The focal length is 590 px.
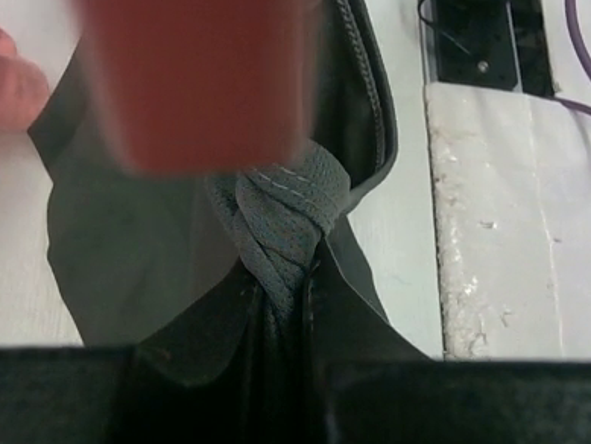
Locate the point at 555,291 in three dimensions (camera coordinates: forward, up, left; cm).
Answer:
(44.7, -5.2, -19.8)

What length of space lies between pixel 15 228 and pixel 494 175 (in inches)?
13.87

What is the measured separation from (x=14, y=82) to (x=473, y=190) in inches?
13.46

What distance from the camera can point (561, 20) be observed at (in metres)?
0.538

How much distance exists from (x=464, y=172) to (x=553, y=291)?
0.112 meters

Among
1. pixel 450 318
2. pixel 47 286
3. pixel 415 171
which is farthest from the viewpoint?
pixel 415 171

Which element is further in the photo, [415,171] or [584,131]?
[584,131]

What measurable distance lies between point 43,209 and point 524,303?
0.348m

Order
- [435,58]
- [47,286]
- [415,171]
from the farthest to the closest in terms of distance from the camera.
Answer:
[435,58], [415,171], [47,286]

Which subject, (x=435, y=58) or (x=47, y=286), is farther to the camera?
(x=435, y=58)

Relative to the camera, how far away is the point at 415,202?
0.453m

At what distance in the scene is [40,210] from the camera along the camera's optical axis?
1.314ft

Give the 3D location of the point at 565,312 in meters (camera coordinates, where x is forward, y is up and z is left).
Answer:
(0.443, -0.068, -0.204)

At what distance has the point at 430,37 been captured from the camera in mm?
504

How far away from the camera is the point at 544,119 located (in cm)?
49.5

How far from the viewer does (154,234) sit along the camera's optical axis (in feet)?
1.290

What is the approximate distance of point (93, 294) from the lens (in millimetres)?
384

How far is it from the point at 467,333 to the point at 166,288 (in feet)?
0.694

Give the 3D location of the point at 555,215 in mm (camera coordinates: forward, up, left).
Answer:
(467, 6, -209)

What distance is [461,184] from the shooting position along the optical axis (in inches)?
18.07

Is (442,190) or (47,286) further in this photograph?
(442,190)

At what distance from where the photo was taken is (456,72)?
0.491 meters

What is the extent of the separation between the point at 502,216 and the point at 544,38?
0.192 m
